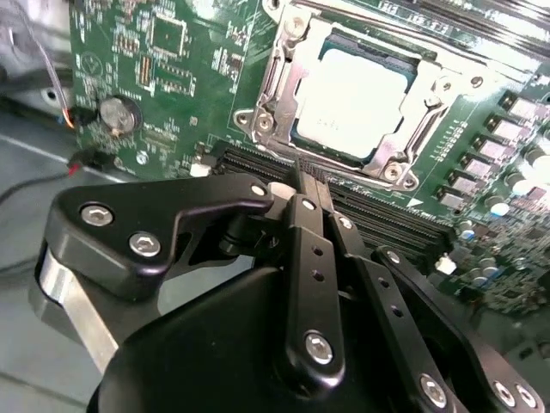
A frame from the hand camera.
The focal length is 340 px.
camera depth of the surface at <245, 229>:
11.1 centimeters
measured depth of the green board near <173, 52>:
16.5 centimeters
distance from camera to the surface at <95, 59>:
17.6 centimeters
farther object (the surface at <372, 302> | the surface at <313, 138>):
the surface at <313, 138>
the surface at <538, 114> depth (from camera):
14.8 centimeters
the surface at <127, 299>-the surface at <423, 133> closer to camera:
the surface at <127, 299>
